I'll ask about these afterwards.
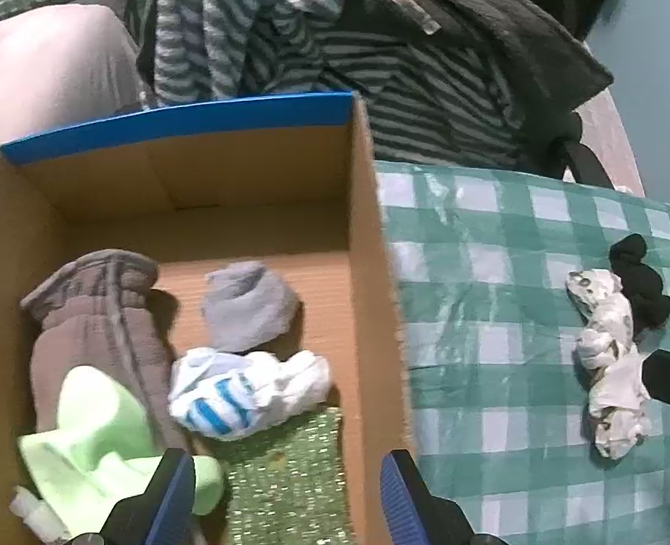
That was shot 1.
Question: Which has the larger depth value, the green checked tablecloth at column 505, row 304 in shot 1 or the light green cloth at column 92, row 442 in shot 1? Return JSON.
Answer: {"estimate": "green checked tablecloth"}

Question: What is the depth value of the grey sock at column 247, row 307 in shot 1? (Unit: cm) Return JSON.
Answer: {"estimate_cm": 25.1}

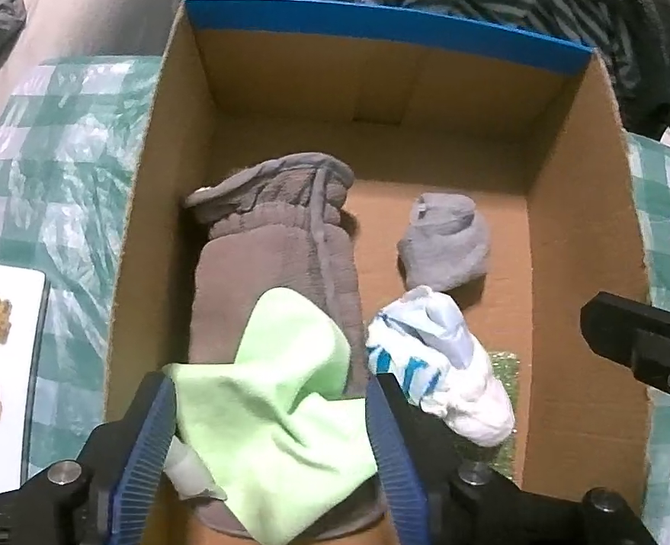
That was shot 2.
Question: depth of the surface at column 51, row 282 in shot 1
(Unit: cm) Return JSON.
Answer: {"estimate_cm": 22.5}

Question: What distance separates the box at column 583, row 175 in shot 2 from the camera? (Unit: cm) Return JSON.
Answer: {"estimate_cm": 23.1}

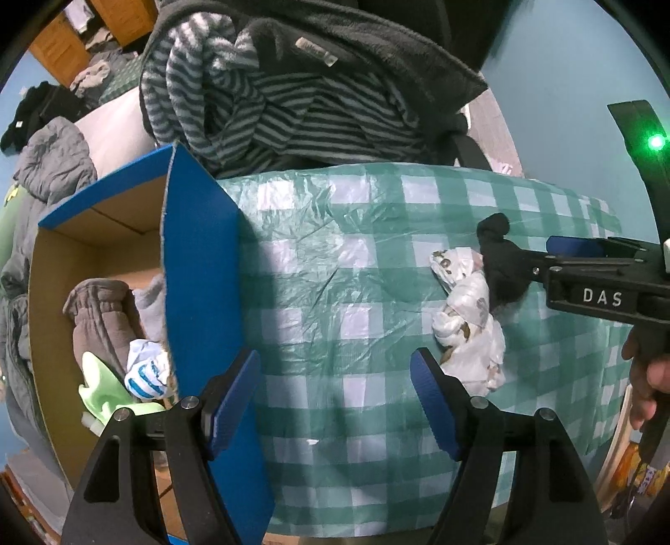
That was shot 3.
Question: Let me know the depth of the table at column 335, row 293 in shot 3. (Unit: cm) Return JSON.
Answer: {"estimate_cm": 21.4}

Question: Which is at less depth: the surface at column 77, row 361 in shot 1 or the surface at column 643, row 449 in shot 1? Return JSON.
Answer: {"estimate": "surface at column 77, row 361 in shot 1"}

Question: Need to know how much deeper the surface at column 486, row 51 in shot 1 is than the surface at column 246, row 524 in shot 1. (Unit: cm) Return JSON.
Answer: {"estimate_cm": 19.6}

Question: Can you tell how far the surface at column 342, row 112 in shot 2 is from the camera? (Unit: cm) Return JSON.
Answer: {"estimate_cm": 29.3}

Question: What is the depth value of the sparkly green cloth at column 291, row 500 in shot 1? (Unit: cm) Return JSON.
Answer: {"estimate_cm": 23.7}

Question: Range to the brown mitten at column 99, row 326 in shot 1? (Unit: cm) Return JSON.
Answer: {"estimate_cm": 23.3}

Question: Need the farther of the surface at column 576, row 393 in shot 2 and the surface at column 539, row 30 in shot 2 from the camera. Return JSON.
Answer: {"estimate": "surface at column 539, row 30 in shot 2"}

